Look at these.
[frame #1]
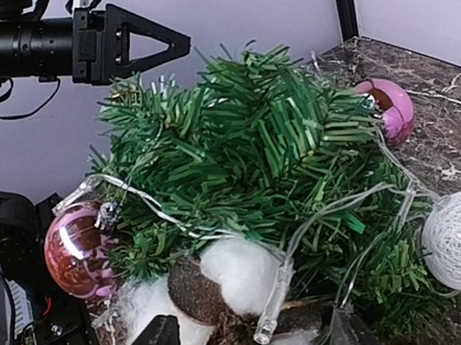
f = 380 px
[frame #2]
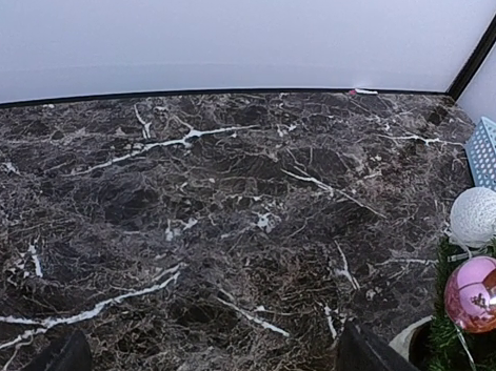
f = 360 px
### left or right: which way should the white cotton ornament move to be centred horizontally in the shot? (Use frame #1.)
right

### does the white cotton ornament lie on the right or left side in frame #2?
right

